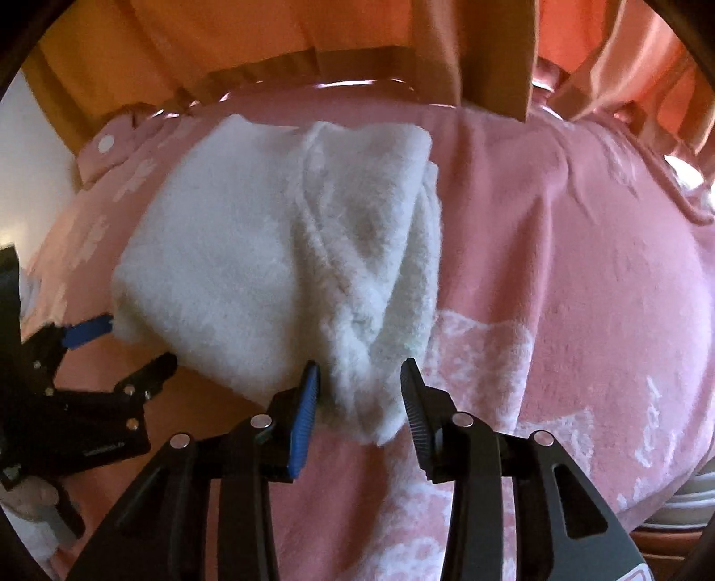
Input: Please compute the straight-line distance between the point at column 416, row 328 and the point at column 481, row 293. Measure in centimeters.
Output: 8.2 cm
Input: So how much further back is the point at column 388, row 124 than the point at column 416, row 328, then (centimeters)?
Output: 6.0 cm
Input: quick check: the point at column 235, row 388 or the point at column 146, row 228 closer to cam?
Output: the point at column 235, row 388
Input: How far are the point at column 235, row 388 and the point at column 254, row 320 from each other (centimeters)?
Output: 4.1 cm
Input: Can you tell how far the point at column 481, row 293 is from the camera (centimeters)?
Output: 19.1 cm
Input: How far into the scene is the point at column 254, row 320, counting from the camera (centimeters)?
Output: 14.3 cm
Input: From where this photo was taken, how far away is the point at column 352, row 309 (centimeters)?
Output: 13.4 cm
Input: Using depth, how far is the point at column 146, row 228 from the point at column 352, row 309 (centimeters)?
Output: 17.3 cm
